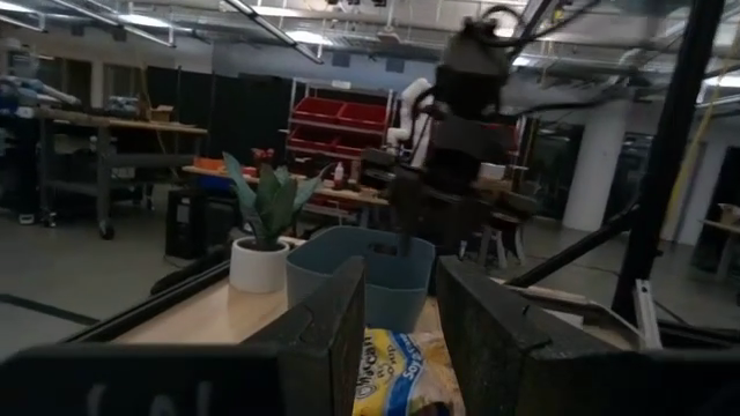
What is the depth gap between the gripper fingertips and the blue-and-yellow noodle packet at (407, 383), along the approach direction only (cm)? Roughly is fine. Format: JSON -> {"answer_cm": 15}
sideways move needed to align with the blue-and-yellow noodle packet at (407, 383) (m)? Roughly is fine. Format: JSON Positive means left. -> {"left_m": -0.02}
